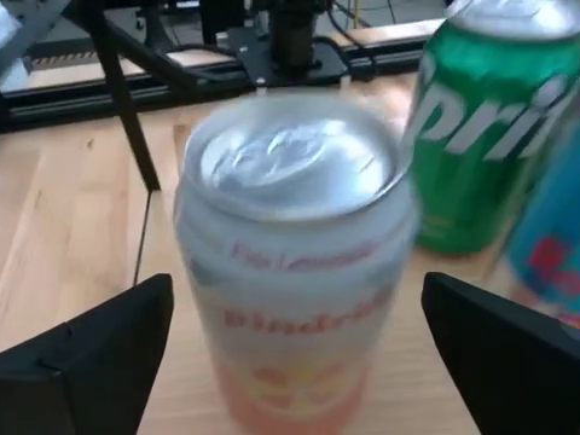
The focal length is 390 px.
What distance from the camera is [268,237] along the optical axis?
9.1cm

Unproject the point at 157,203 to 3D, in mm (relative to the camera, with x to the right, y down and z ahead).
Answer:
(-91, -10, 263)

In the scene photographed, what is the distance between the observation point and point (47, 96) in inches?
17.51

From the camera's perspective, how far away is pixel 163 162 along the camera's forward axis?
378mm

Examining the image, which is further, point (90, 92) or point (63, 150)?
point (90, 92)

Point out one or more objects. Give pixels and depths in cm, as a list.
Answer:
- green Sprite can (492, 126): 16.8 cm

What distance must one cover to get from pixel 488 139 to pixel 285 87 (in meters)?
0.328

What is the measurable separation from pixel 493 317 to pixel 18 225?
355 mm

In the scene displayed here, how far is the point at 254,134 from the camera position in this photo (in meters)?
0.109

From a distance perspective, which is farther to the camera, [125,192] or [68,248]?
[125,192]

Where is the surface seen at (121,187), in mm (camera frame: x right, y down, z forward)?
(-155, -27, 350)

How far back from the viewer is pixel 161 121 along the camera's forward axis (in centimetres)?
43.8

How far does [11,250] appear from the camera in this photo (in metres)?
0.292

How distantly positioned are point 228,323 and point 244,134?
52 mm

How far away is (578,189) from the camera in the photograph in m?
0.111

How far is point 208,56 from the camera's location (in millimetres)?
543

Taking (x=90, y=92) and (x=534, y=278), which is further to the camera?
(x=90, y=92)

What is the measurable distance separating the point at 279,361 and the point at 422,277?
0.130 m
